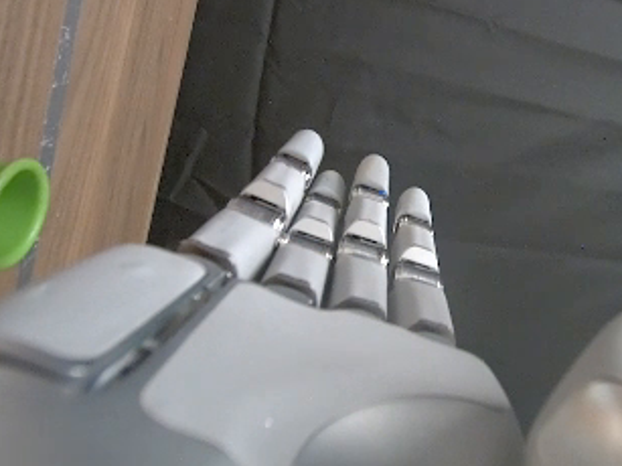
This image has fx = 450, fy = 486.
### Distance of the spot at (x=161, y=229) from the lens (inches)? Number only.
24.5

### Find which of the spot at (x=424, y=175) and the spot at (x=39, y=21) lies farther from the camera.
spot at (x=424, y=175)

### Compute the norm of the vector from the spot at (x=424, y=175) to the spot at (x=39, y=21). I need it in inches. Number only.
17.4

